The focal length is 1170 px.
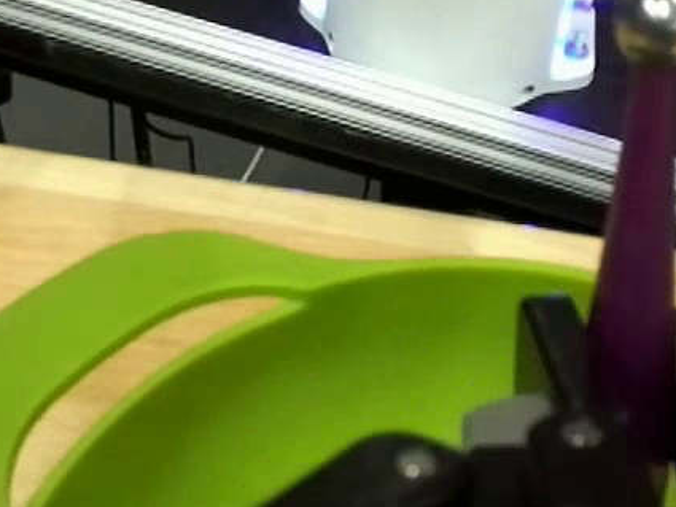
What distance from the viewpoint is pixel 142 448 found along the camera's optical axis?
240mm

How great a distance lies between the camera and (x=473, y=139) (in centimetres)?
62.6

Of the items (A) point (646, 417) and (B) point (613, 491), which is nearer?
(B) point (613, 491)

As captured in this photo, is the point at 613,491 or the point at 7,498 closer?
the point at 613,491

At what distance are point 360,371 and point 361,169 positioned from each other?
1.352ft

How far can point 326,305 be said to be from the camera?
250mm

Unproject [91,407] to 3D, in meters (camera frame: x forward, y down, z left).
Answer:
(0.327, 0.043, 0.067)

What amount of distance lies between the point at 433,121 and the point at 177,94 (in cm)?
15.4

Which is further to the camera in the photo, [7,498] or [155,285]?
[155,285]

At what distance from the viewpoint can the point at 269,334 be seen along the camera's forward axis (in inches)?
9.79

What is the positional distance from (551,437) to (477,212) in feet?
1.728

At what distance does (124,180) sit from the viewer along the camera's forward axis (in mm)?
386

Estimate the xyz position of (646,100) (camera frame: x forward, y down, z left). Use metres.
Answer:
(0.145, -0.019, -0.039)

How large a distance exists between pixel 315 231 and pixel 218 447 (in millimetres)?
132

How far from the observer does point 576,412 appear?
131 mm

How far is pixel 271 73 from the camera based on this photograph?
2.151ft

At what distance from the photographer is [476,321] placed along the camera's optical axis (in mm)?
258

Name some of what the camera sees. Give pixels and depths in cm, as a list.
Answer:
- silver spoon [643,223]: 14.8 cm
